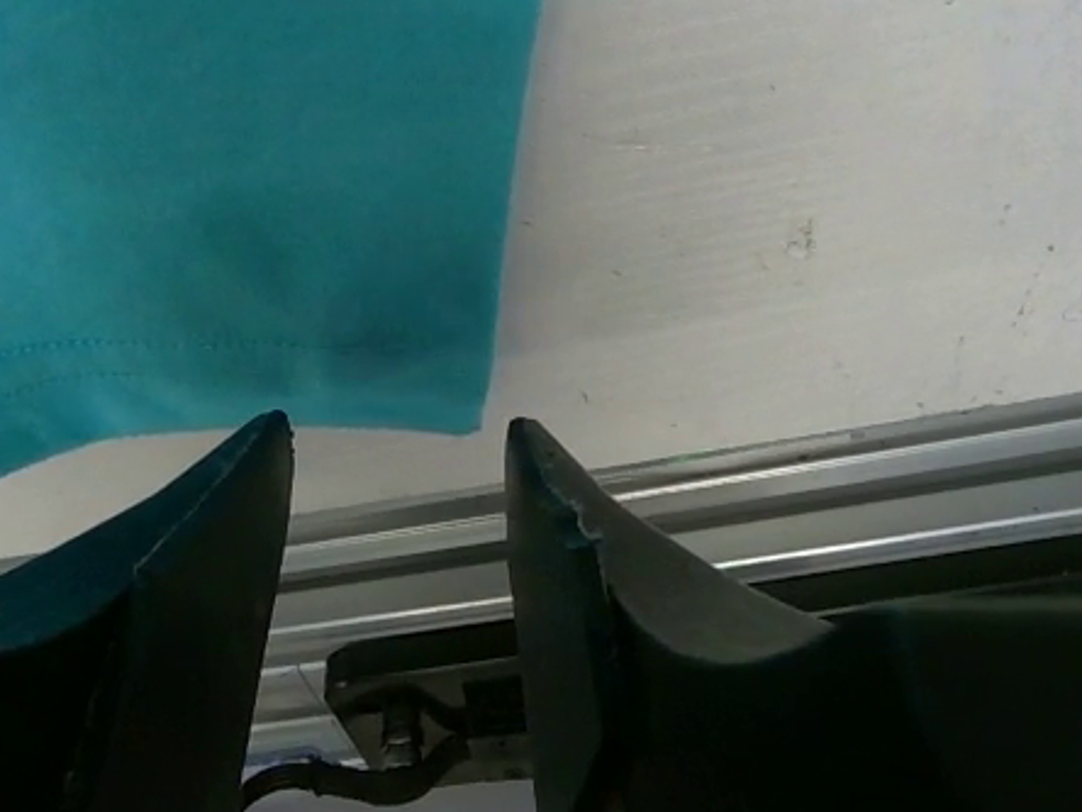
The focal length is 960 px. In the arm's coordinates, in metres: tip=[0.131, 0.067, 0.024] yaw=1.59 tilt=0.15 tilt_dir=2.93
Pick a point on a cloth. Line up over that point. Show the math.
Cloth: pixel (91, 67)
Spot straight below the gripper: (396, 370)
Error right in the picture ≈ -0.038 m
Error up in the picture ≈ 0.057 m
Picture right, in the arm's axes = (cos(yaw), sin(yaw)) = (cos(1.59), sin(1.59)) = (-0.019, 1.000)
Picture up, in the arm's axes = (-sin(yaw), cos(yaw)) = (-1.000, -0.019)
Move = error right · picture right + error up · picture up = -0.038 · (-0.019, 1.000) + 0.057 · (-1.000, -0.019) = (-0.056, -0.039) m
New position = tip + move = (0.131, 0.067) + (-0.056, -0.039) = (0.075, 0.028) m
Length of the move = √((-0.056)² + (-0.039)²) = 0.068 m
Lined up before the move (within 0.02 m)? 0.068 ≥ 0.02, so no
